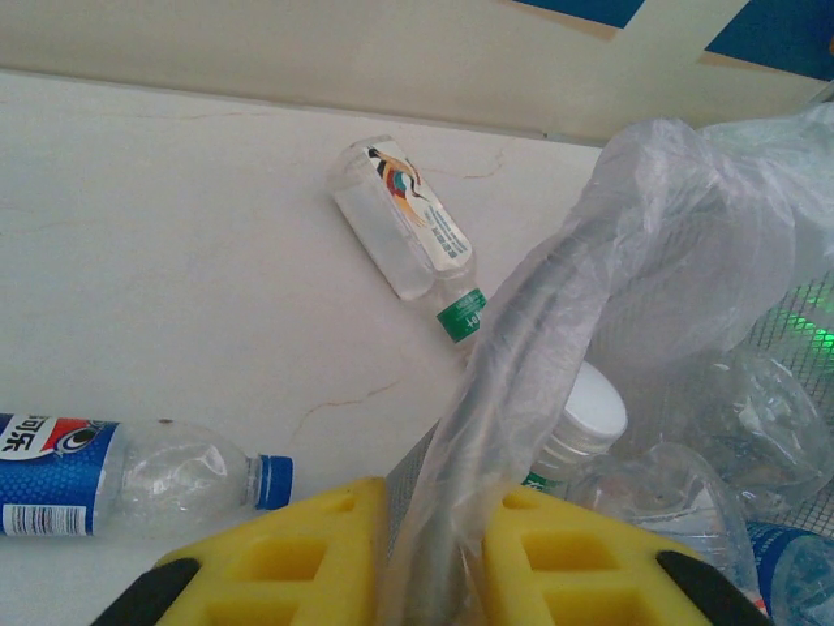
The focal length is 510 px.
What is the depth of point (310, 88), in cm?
50.2
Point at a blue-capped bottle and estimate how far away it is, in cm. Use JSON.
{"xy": [76, 476], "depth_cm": 24.3}
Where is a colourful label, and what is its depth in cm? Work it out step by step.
Location: (50, 455)
Edges: (54, 535), (58, 418)
Apparent span = √((58 − 54)² + (535 − 418)²) = 117 px
True span ≈ 5.6 cm
Depth = focal length × true span ÷ apparent span = 510 × 5.6 ÷ 117 = 24.4 cm
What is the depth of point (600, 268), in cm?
10.2
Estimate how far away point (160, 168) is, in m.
0.401
